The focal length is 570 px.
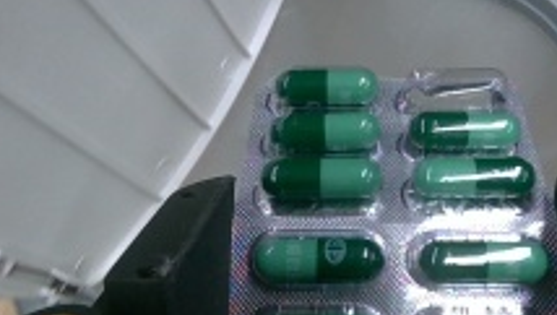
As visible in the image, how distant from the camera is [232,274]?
86 mm

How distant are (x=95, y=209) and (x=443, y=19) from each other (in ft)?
0.462

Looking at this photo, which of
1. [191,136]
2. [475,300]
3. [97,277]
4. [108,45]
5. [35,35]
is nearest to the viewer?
[475,300]

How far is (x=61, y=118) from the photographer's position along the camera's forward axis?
0.168 metres

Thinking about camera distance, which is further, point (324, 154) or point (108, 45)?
point (108, 45)

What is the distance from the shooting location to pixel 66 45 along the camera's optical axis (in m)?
0.161

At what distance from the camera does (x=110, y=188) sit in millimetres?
194

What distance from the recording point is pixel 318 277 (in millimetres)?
80

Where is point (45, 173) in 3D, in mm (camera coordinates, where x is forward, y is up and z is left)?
(170, -5, 66)

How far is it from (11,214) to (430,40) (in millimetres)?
155

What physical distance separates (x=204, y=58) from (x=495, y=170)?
0.145 metres

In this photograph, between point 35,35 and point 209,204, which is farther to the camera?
point 35,35

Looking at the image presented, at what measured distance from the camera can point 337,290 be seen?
81mm

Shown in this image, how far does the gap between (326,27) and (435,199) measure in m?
0.160

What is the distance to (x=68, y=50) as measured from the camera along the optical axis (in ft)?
0.532

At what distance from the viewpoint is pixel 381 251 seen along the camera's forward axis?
0.080m

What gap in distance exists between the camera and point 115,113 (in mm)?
185

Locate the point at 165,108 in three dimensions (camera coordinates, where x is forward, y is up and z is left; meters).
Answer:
(0.202, 0.017, 0.038)

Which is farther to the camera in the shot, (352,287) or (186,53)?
(186,53)

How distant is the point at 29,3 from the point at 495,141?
0.117 meters

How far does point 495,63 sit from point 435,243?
0.476 feet

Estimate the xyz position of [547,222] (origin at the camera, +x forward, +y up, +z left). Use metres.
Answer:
(0.082, -0.010, -0.041)

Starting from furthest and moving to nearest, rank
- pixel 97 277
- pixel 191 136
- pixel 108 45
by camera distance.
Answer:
pixel 191 136, pixel 97 277, pixel 108 45
